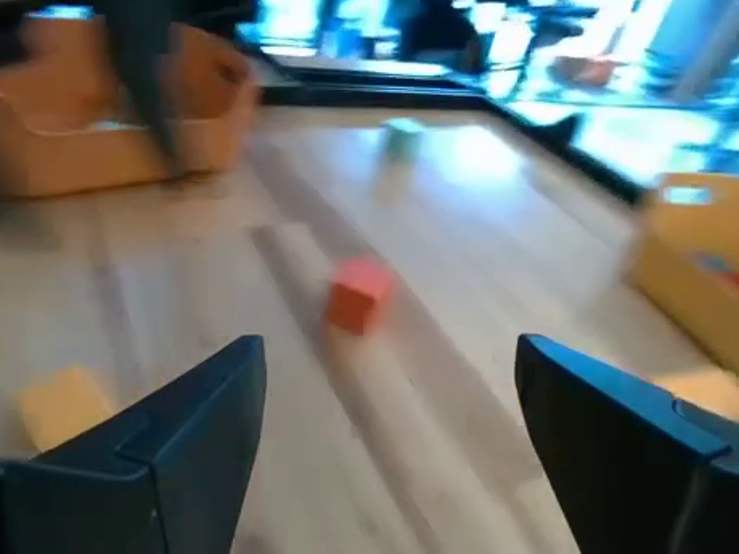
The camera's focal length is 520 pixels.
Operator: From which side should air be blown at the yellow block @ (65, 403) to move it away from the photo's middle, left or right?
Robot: right
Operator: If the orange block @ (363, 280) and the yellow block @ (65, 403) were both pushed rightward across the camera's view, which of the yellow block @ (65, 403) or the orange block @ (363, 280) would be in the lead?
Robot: the orange block
